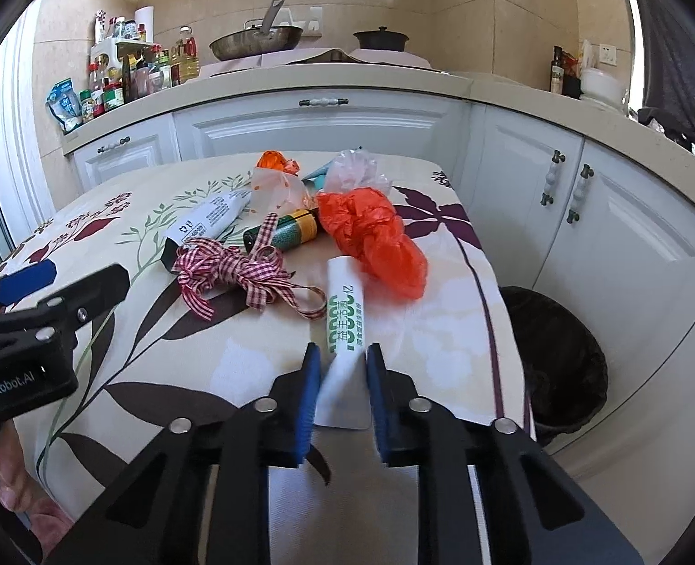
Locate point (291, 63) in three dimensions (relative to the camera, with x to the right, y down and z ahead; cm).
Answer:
(-13.7, -54.3, 53.0)

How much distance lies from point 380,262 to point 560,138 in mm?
523

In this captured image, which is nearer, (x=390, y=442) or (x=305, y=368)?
(x=390, y=442)

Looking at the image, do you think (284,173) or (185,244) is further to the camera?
(284,173)

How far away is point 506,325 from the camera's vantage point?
145 mm

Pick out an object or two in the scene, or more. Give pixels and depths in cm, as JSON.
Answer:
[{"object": "crumpled orange bag", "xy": [375, 235], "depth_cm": 15.2}, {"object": "floral tablecloth", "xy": [130, 353], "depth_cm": 12.2}, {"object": "dark bin", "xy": [562, 358], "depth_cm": 39.0}, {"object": "checked ribbon", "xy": [235, 271], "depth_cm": 15.2}]

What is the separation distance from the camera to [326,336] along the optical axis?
14.0 cm

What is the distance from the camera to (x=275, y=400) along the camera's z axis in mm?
85

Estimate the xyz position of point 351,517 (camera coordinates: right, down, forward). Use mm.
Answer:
(2, 83, 73)

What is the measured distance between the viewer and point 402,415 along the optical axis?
0.077 metres

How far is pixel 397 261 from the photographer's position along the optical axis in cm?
14.4

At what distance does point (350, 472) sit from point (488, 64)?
40.40 inches

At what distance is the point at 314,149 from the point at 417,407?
2.315 ft

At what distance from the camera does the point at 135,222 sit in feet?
0.828

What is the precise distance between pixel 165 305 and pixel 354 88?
655 millimetres

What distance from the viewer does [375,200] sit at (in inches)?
6.65

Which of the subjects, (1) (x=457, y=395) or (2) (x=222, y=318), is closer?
(1) (x=457, y=395)

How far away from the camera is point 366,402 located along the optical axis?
0.109 m
